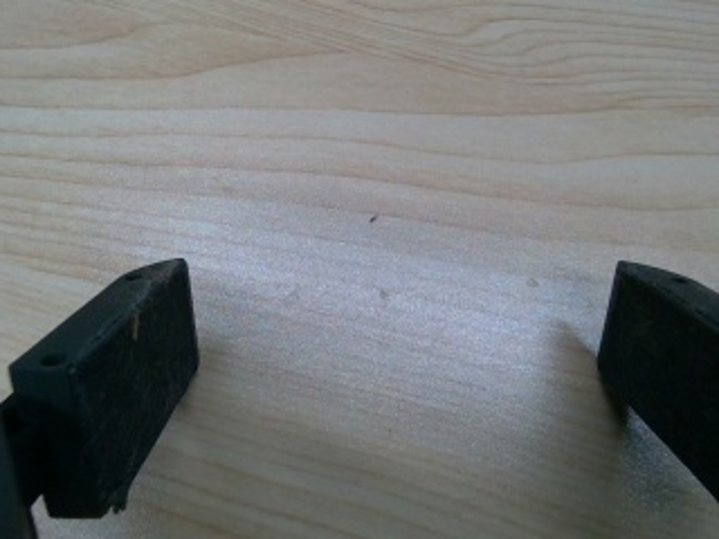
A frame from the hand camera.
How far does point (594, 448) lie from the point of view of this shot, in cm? 9.2 centimetres
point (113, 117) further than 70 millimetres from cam yes
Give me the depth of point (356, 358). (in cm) 10.0 centimetres
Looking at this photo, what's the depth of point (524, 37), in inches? 5.7 inches
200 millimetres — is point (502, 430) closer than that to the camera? yes
